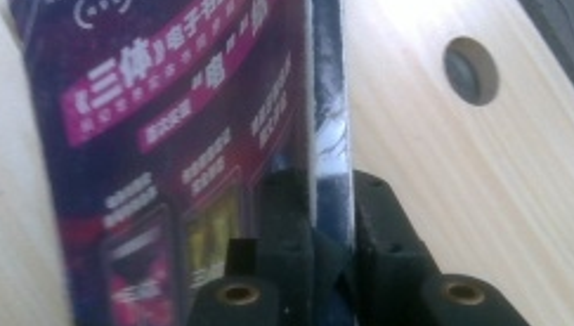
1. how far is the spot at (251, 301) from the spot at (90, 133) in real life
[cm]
About 17.6 centimetres apart.
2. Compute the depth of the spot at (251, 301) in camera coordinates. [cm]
Close to 6.9 centimetres.
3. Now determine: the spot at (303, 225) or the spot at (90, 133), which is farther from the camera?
The spot at (90, 133) is further.
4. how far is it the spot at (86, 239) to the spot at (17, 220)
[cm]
It's about 2.8 centimetres.
